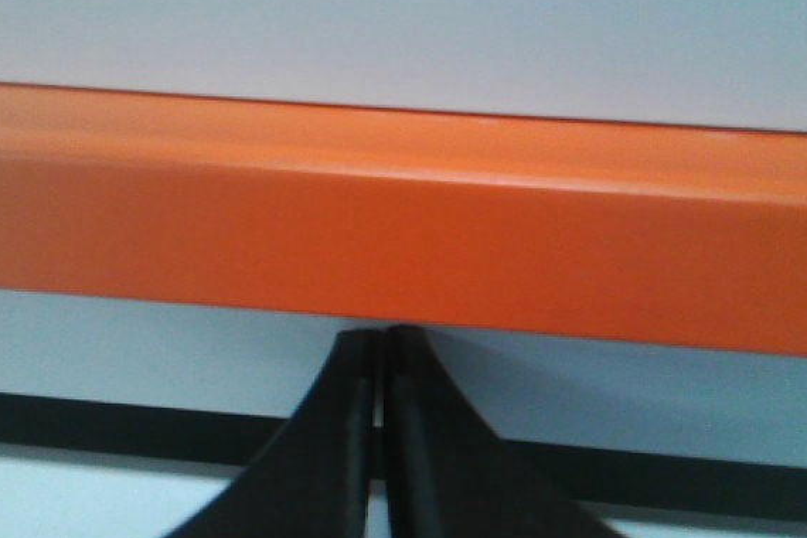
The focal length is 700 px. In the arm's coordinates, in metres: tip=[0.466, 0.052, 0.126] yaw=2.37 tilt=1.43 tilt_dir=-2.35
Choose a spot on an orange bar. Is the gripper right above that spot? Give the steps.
Orange bar: at (377, 222)
Spot straight below the gripper: (378, 381)
Offset right in the image ≈ -0.002 m
Offset up in the image ≈ -0.015 m, after correcting for the viewing angle (in raw pixels, the point is above the landing spot)
Image right, in the arm's axes = (cos(yaw), sin(yaw)) = (cos(2.37), sin(2.37)) = (-0.717, 0.697)
Image up, in the arm's axes = (-sin(yaw), cos(yaw)) = (-0.697, -0.717)
Move = offset right × image right + offset up × image up = -0.002 × (-0.717, 0.697) + (-0.015) × (-0.697, -0.717) = (0.012, 0.009) m
Target = tip + move = (0.466, 0.052) + (0.012, 0.009) = (0.478, 0.061) m
Length of the move = √(0.012² + 0.009²) = 0.015 m
Lined up (within 0.02 m)? 0.015 < 0.02, so yes
